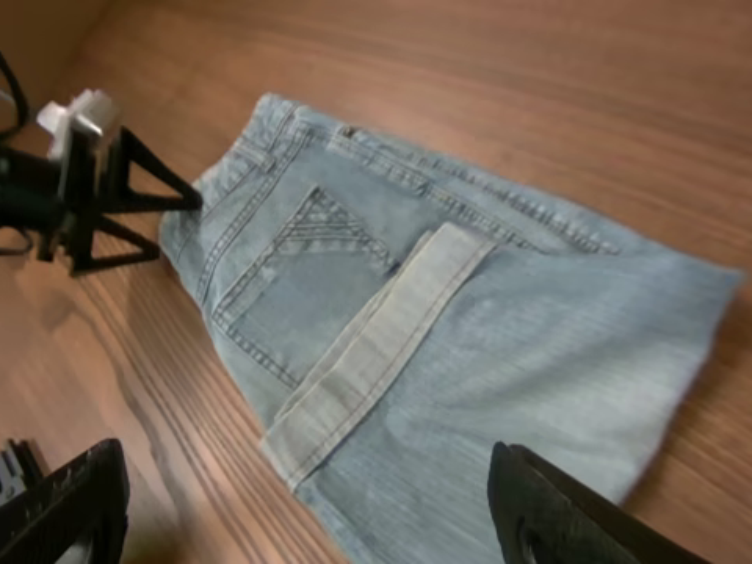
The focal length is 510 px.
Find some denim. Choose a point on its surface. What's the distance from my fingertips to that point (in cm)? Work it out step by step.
Where the fingertips would meet: pixel (318, 467), depth: about 9.5 cm
Denim: pixel (444, 315), depth: about 31.4 cm
Forward = object depth - fingertip depth = 31.4 - 9.5 = 21.9 cm
Right of the fingertips: about 7.7 cm
Down from the fingertips: about -1.3 cm
Total distance = sqrt(forward^2 + right^2 + down^2) = sqrt(21.9^2 + 7.7^2 + (-1.3)^2) = 23.3 cm
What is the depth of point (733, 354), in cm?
26.3
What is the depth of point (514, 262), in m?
0.302
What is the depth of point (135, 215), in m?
0.515
